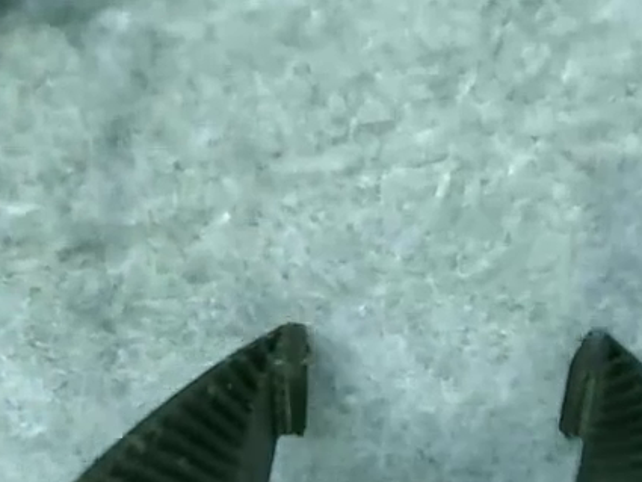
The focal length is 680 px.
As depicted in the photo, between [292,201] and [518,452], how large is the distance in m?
0.062

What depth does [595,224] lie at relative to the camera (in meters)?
0.108

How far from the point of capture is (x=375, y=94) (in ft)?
0.343

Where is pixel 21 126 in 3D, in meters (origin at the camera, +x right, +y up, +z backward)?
(-0.048, 0.018, -0.112)

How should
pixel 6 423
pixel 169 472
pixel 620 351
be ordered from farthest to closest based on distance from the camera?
pixel 6 423, pixel 620 351, pixel 169 472

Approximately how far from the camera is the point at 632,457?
3.55 inches

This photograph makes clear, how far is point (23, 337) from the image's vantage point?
12.5 cm

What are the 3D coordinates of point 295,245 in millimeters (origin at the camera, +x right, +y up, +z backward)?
(-4, -1, -114)

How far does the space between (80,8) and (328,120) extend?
4.1 cm

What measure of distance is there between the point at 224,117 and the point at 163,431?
4.8 cm

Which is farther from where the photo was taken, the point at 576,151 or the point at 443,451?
the point at 443,451

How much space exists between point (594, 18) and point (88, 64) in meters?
0.077

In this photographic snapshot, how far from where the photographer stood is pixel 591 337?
113 millimetres

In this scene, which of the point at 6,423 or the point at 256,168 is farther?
the point at 6,423

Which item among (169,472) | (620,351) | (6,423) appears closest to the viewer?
(169,472)

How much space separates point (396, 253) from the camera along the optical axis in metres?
0.113

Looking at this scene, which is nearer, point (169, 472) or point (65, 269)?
point (169, 472)

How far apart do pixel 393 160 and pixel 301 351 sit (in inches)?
1.34

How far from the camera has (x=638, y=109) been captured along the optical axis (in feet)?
0.334

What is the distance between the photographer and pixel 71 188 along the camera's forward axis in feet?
0.375

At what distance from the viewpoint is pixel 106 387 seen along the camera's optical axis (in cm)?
12.6

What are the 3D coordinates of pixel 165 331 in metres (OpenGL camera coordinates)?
(-0.027, -0.016, -0.121)
